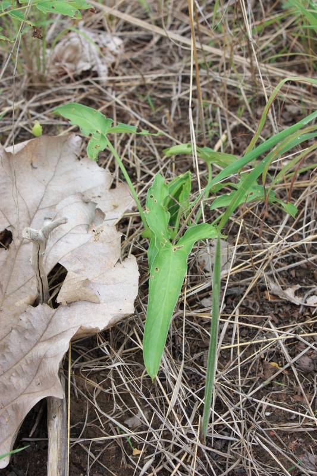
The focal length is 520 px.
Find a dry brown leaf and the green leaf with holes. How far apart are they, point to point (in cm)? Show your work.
Dry brown leaf: pixel (84, 52), depth: about 61.0 cm
Green leaf with holes: pixel (165, 272), depth: about 37.1 cm
Difference across the image: about 25.9 cm
Depth difference = 61.0 - 37.1 = 23.9 cm
Total distance = sqrt(difference across the image^2 + depth difference^2) = sqrt(25.9^2 + 23.9^2) = 35.2 cm
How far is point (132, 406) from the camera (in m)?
0.391
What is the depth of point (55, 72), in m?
0.600
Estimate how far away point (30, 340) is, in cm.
37.5
